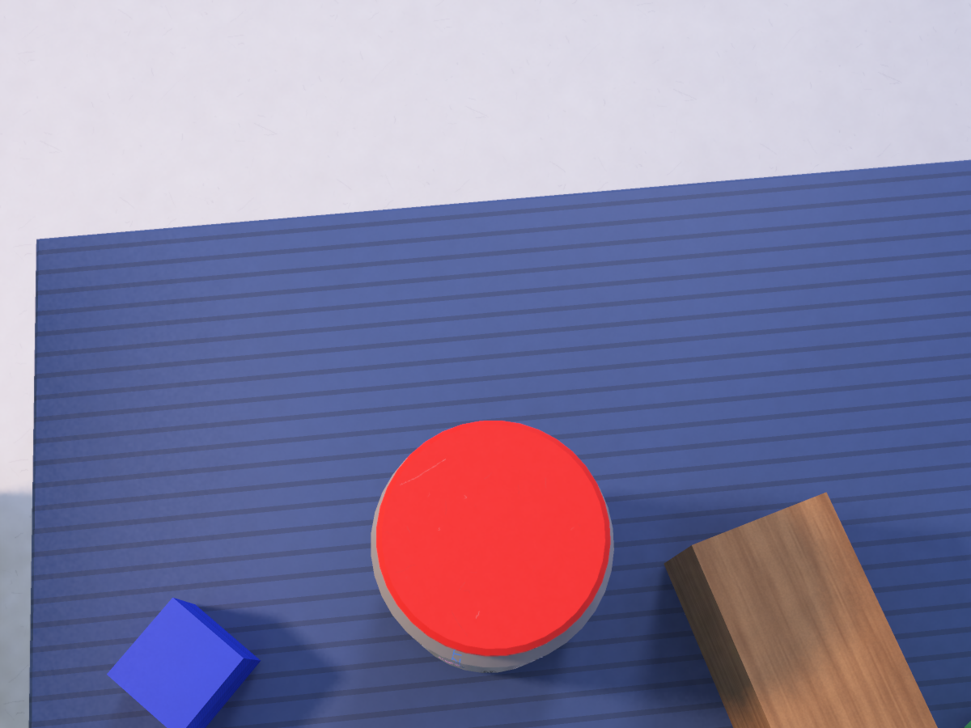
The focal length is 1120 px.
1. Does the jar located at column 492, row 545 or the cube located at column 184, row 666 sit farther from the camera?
The cube.
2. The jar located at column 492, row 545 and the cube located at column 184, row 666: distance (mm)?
Roughly 167 mm.
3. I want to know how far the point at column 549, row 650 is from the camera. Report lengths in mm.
Roughly 370 mm.
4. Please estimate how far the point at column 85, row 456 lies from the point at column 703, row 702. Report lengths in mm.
Roughly 299 mm.
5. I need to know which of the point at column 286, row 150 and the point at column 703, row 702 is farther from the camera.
The point at column 286, row 150.
